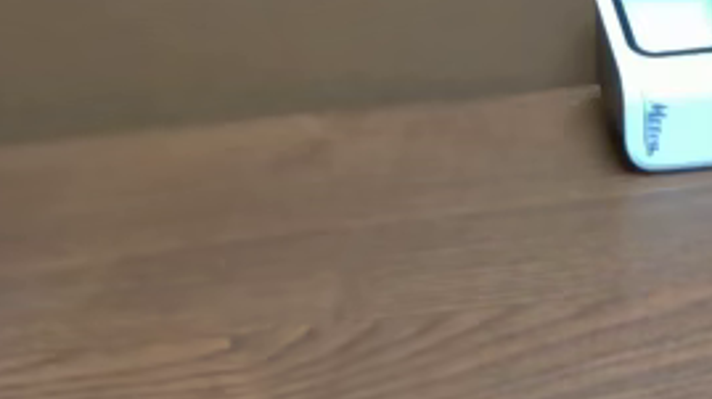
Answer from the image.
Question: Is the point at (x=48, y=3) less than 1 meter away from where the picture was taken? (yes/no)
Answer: yes

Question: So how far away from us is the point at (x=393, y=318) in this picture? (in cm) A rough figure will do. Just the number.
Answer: 41

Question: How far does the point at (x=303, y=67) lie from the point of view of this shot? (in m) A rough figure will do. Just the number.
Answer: 0.64

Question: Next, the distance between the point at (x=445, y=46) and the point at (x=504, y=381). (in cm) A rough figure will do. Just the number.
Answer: 32

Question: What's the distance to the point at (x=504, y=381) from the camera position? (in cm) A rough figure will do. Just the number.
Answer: 36

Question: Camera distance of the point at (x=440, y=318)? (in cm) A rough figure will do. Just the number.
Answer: 40

